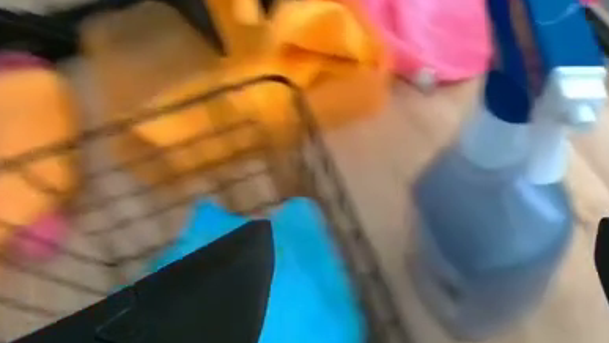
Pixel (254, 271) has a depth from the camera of 3.8in.
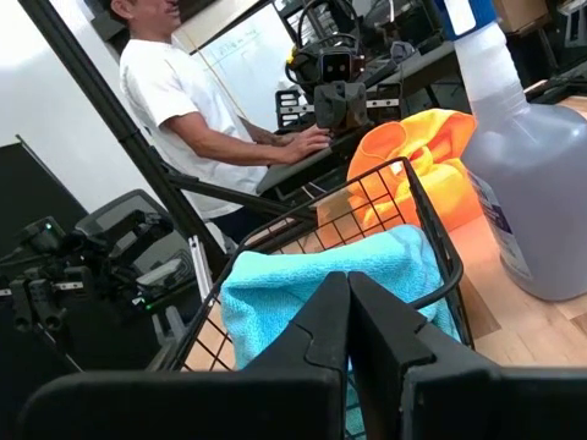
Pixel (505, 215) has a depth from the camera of 11.7in.
